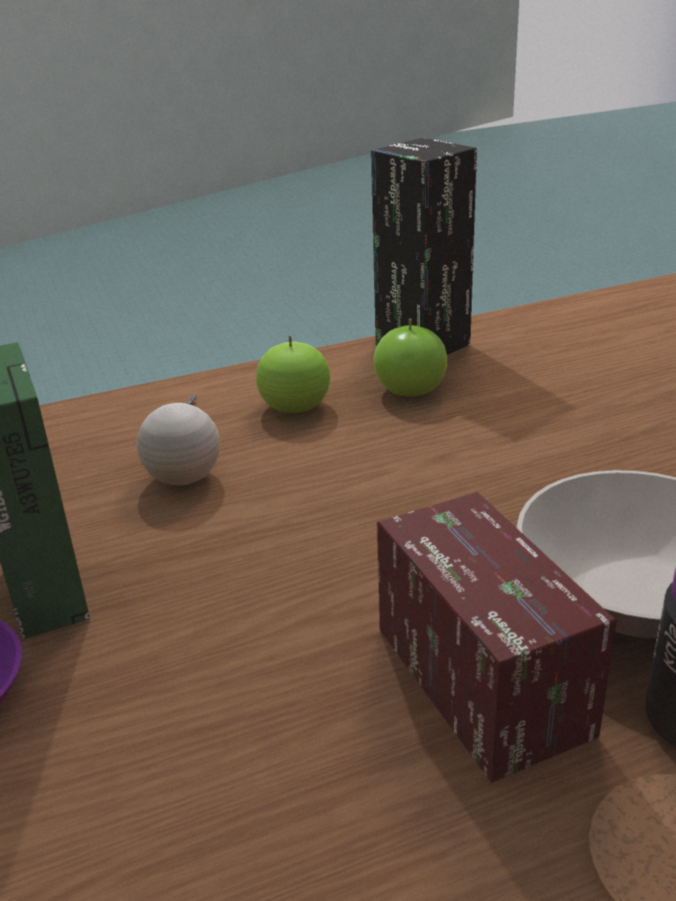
Prompt: Distance from camera to the spot at (393, 60) minus distance to the ball seen at (178, 443): what is it? Use m.
Response: 4.310 metres

Prompt: So how far away from us is the box seen at (493, 633) in this picture? Use m.
Response: 0.443 metres

Prompt: With the spot at (574, 647) as zero, what's the depth of the spot at (423, 480)? Use m.
Response: 0.273 metres

Prompt: Who is nearer to the camera, the spot at (589, 599) or the spot at (405, 114)?
Response: the spot at (589, 599)

Prompt: I want to know how far the spot at (619, 234) is from the camera. Use m.
Response: 3.724 metres

